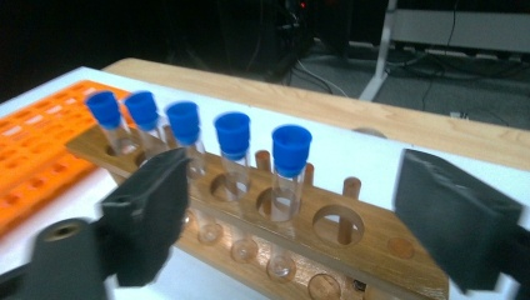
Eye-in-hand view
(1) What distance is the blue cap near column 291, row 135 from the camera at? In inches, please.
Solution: I'd estimate 4.6 inches.
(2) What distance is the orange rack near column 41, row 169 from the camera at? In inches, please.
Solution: I'd estimate 9.8 inches.
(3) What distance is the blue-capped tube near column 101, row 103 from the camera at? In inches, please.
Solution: I'd estimate 6.0 inches.
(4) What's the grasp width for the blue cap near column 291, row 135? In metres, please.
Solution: Just about 0.014 metres.
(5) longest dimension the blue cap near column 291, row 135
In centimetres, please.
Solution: close to 2.2 centimetres
